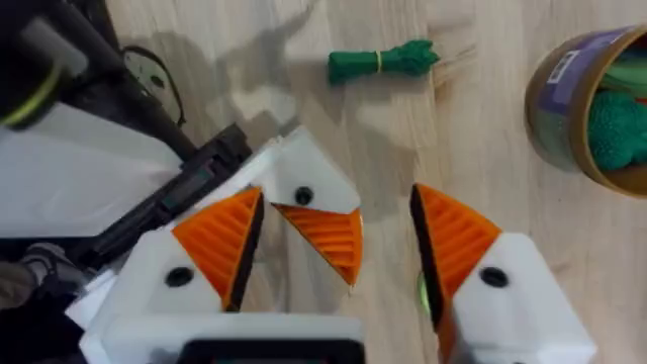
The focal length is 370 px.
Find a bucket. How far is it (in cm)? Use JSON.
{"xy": [567, 77], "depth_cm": 30.6}
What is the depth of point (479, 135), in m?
0.379
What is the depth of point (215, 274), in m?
0.123
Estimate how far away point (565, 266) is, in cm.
42.2
